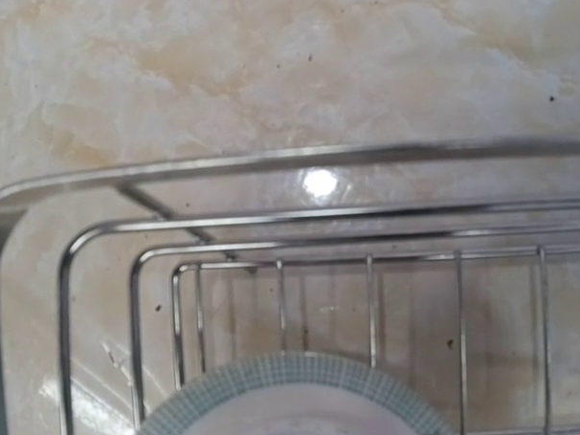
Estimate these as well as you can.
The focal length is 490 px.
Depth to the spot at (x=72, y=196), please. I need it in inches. Approx. 8.4 in
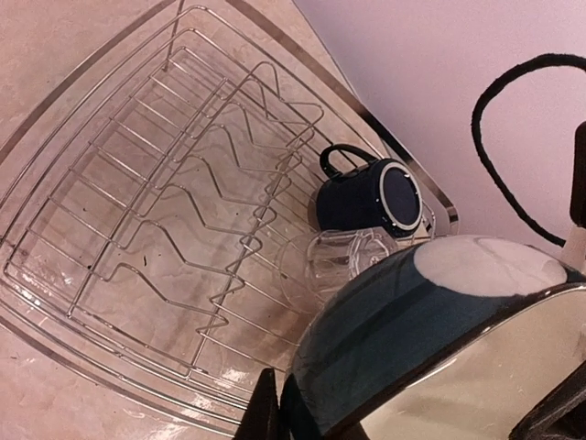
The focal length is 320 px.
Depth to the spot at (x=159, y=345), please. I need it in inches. Approx. 9.9 in
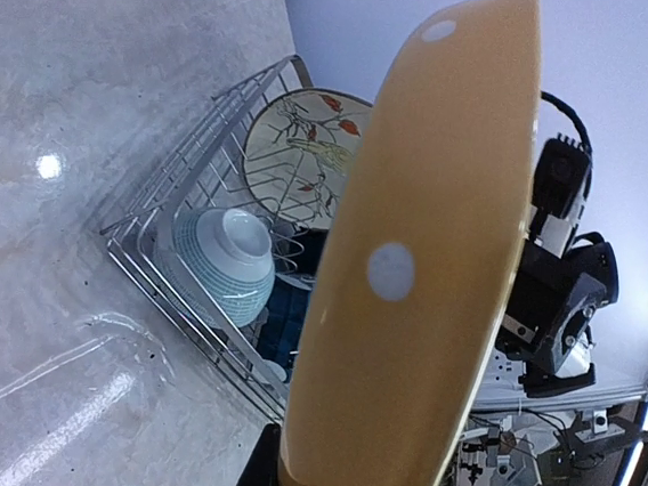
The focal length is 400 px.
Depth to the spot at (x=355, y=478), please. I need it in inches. Approx. 2.1 in
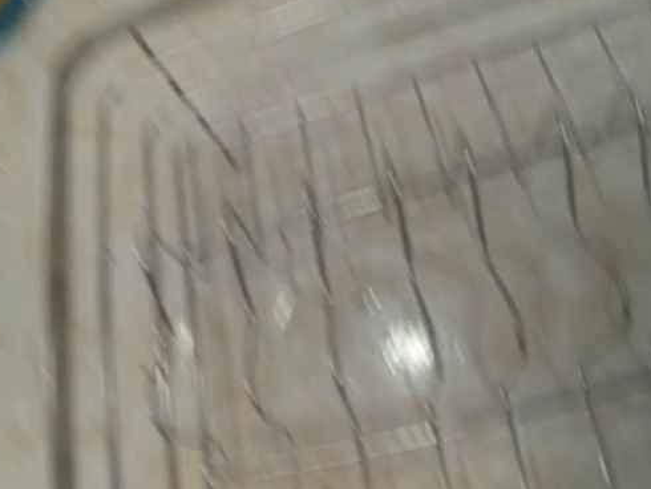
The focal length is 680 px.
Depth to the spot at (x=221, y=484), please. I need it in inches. Approx. 12.0 in
